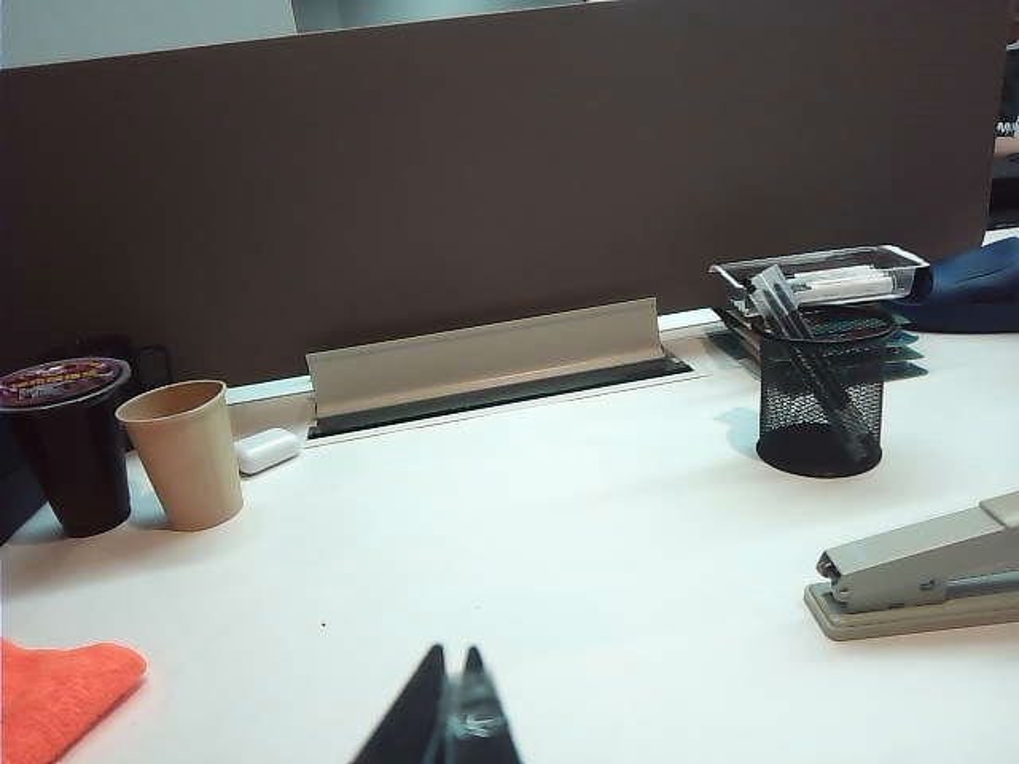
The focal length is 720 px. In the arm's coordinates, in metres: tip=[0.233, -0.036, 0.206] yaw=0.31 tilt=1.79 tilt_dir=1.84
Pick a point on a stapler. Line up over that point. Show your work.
Stapler: at (935, 573)
Spot straight below the gripper: below the picture
Gap right in the picture ≈ 0.184 m
Gap up in the picture ≈ 0.227 m
Picture right, in the arm's axes = (cos(yaw), sin(yaw)) = (cos(0.31), sin(0.31)) = (0.952, 0.305)
Picture up, in the arm's axes = (-sin(yaw), cos(yaw)) = (-0.305, 0.952)
Move = gap right × picture right + gap up × picture up = 0.184 × (0.952, 0.305) + 0.227 × (-0.305, 0.952) = (0.106, 0.272) m
Target = tip + move = (0.233, -0.036) + (0.106, 0.272) = (0.339, 0.236) m
Length of the move = √(0.106² + 0.272²) = 0.292 m
Lined up already (within 0.02 m)? 0.292 ≥ 0.02, so no
